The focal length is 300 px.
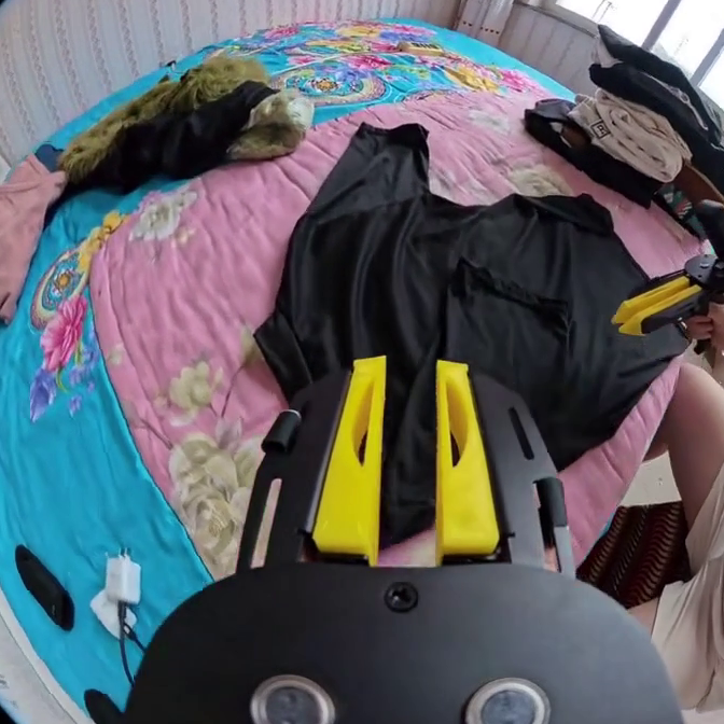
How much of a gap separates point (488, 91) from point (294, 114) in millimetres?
729

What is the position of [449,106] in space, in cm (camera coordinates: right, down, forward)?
(20.2, -67.9, 60.5)

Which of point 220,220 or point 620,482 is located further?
point 220,220

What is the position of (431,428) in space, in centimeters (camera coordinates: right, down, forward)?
(7.2, 7.0, 30.8)

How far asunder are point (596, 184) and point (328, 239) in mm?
707

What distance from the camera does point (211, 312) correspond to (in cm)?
36.8

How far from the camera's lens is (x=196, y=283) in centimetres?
38.3

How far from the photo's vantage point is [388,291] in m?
0.37

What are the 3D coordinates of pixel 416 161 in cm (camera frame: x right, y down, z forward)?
(9.0, -37.9, 49.1)

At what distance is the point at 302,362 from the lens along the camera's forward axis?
1.101 ft

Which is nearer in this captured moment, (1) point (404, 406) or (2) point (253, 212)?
(1) point (404, 406)

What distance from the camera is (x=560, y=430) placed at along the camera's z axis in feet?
1.01

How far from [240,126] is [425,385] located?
0.56m

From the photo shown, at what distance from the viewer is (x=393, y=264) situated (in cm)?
38.4

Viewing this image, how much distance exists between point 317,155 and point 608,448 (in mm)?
686

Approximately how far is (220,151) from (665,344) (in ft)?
2.96

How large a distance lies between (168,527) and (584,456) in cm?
52.1

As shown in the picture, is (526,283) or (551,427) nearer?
(551,427)

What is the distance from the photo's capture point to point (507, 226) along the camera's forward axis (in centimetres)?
45.1

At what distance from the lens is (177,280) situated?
386 mm

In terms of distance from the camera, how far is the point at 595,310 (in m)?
0.39
